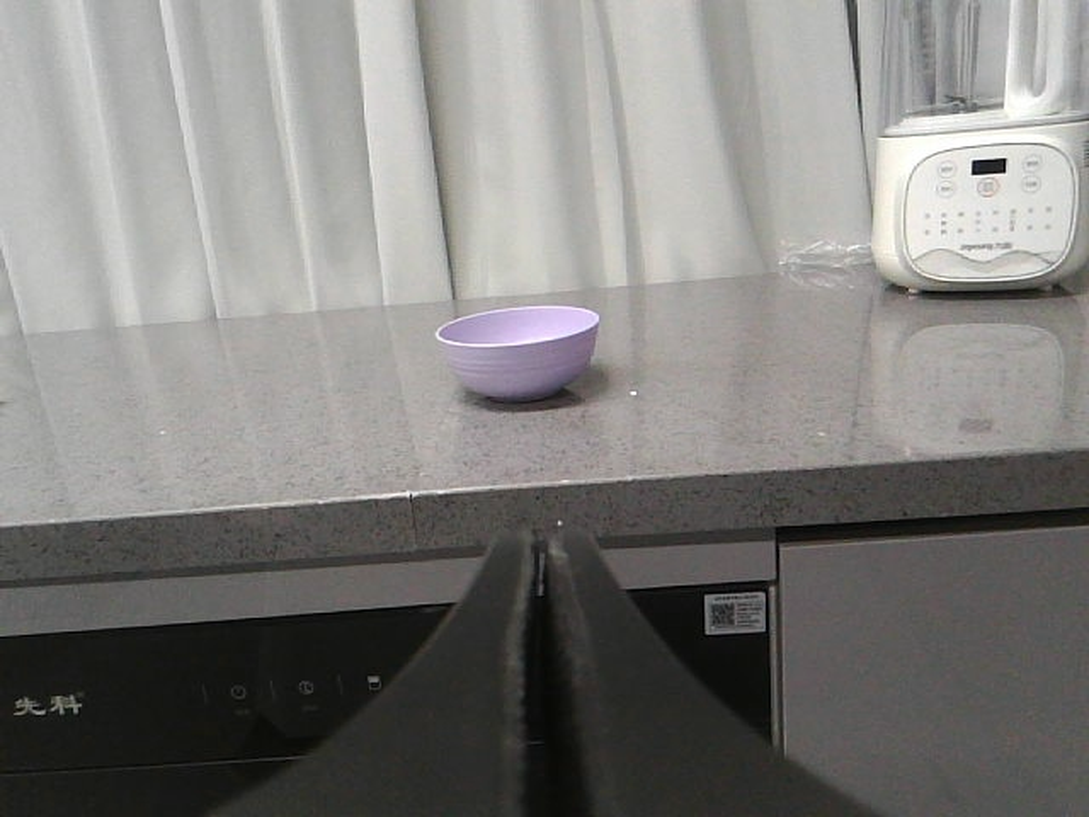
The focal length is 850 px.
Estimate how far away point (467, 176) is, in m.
1.112
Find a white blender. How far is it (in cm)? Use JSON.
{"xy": [980, 186], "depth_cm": 81.5}
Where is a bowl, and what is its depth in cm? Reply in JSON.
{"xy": [513, 356], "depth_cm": 62.5}
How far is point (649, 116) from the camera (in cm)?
107.7
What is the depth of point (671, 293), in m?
1.043
